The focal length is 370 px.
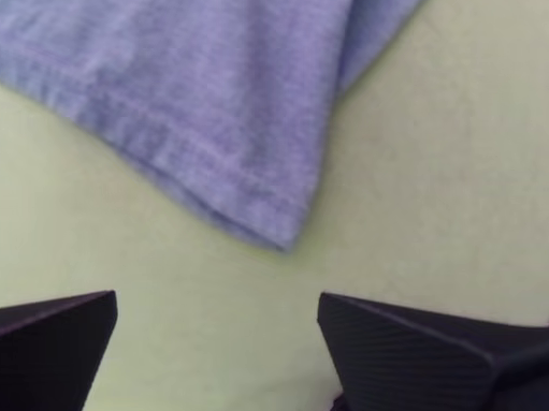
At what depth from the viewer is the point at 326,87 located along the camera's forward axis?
0.161 meters

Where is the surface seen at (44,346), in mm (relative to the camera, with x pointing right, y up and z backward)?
(-47, -30, -62)

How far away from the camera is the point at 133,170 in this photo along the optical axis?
0.159m

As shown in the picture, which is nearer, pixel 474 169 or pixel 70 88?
pixel 70 88

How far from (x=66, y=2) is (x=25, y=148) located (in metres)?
0.075

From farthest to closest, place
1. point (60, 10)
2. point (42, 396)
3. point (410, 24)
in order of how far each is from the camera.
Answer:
point (410, 24) > point (60, 10) > point (42, 396)

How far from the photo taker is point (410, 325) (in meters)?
0.069

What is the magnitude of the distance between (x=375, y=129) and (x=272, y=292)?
0.304 ft

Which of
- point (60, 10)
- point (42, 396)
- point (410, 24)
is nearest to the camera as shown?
point (42, 396)

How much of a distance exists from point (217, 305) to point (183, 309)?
1.8cm

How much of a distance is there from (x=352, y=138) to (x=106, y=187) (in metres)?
0.116

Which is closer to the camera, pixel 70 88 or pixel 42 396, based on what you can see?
pixel 42 396

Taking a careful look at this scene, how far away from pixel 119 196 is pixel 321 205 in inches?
3.70

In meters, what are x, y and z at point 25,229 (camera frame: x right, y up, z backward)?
(-0.125, -0.012, -0.157)

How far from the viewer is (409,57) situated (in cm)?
16.3

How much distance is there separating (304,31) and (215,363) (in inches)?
6.78

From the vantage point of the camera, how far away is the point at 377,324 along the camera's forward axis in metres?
0.081

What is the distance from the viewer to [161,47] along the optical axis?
0.486 feet

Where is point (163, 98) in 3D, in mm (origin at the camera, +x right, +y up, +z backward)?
(-48, 48, -153)

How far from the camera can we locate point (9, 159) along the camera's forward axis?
14.9cm

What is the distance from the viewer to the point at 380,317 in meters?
0.080

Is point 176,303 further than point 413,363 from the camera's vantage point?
Yes

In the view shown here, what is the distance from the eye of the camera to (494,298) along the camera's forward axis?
0.656ft
